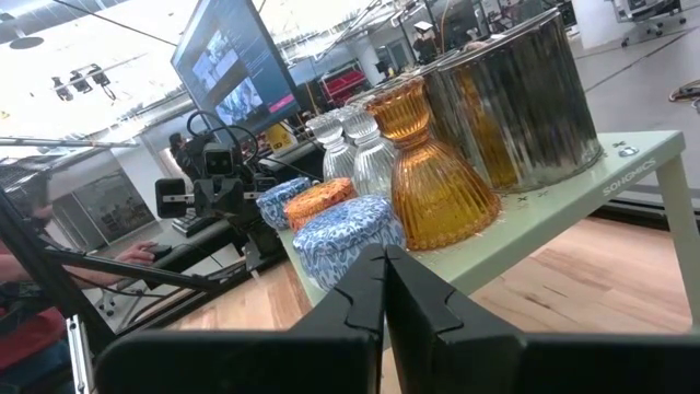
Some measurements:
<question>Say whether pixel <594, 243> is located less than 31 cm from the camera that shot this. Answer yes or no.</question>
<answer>No</answer>
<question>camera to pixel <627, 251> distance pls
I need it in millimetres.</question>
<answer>Around 368 mm.</answer>
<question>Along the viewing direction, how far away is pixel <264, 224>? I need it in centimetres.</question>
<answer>Somewhere near 76 cm.</answer>
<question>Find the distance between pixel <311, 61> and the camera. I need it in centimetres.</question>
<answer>I'd estimate 431 cm.</answer>
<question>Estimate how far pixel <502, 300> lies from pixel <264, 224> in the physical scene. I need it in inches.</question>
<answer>Looks like 20 in.</answer>
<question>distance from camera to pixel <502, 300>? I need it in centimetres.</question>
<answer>Approximately 38 cm.</answer>
